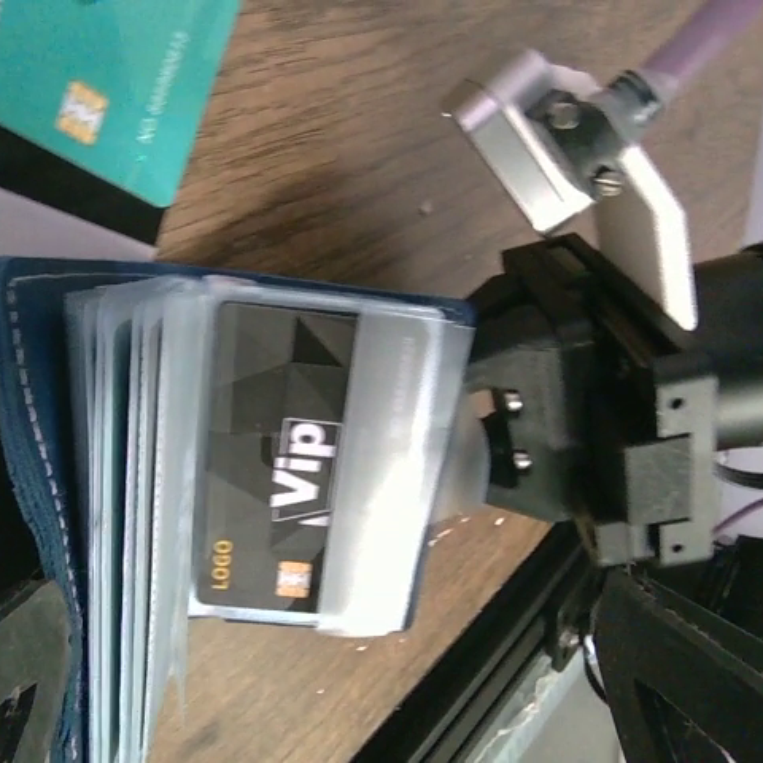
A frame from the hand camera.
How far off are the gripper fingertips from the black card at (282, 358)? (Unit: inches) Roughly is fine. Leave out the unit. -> 2
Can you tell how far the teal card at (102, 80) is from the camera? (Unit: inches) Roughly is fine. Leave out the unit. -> 5
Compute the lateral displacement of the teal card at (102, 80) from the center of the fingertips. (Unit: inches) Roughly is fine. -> left by 2
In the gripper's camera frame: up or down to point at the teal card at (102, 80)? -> up
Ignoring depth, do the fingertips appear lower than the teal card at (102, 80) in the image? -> yes
